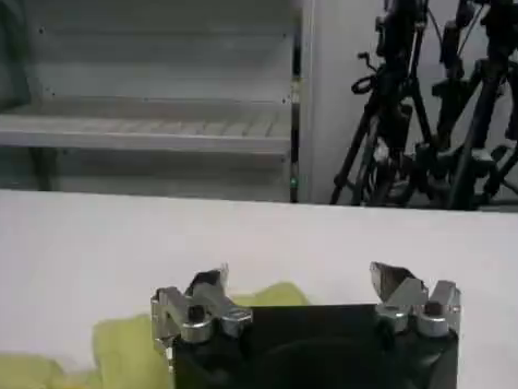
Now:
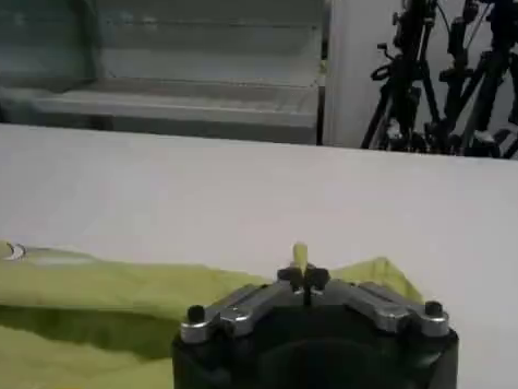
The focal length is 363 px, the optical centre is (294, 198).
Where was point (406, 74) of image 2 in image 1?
[393, 90]
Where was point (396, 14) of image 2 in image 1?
[379, 19]
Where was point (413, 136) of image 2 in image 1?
[404, 160]
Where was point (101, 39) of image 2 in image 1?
[33, 52]
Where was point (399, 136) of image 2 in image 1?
[388, 160]
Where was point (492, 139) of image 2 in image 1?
[489, 157]
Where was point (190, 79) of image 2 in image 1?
[144, 96]
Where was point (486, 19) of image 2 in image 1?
[481, 22]
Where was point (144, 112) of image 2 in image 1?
[82, 140]
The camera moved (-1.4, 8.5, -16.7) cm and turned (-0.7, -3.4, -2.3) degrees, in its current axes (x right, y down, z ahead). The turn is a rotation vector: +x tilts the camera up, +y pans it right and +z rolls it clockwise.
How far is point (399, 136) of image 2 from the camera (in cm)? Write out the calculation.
In image 1: (388, 160)
Lens distortion: small
Corrected for the turn = (388, 160) rotated by (0.7, 3.4, 2.3) degrees = (413, 159)
Shift in y = 159 - 136 = 23 px
Pixels from centre = 159 - 198 = -39 px
Depth = (focal length * move down - pixels from centre * move ahead) / shift = (363 * 8.5 - (-39) * (-16.7)) / 23 = (3085.5 - 651.3) / 23 = 2434.2 / 23 = 105.8 cm
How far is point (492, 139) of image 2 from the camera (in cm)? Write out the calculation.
In image 1: (489, 157)
Lens distortion: small
Corrected for the turn = (489, 157) rotated by (0.7, 3.4, 2.3) degrees = (520, 160)
Shift in x = 520 - 492 = 28 px
Pixels from centre = 520 - 294 = 226 px
Depth = (focal length * move right - pixels from centre * move ahead) / shift = (363 * (-1.4) - 226 * (-16.7)) / 28 = (-508.2 - (-3774.2)) / 28 = 3266 / 28 = 116.6 cm
